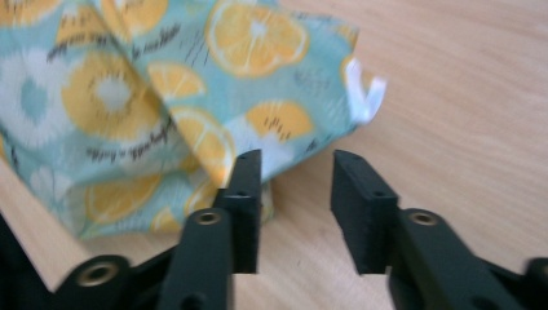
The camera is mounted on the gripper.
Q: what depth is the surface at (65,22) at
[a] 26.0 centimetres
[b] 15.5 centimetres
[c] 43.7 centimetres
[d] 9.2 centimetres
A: b
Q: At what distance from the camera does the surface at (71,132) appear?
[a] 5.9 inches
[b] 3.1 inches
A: a
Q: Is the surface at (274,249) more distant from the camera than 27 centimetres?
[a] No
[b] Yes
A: a
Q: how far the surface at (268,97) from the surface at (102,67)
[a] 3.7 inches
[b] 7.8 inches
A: a
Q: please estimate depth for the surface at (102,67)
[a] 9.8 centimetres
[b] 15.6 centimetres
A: b
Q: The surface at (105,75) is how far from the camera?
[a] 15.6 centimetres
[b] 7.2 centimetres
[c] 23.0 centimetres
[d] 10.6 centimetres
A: a
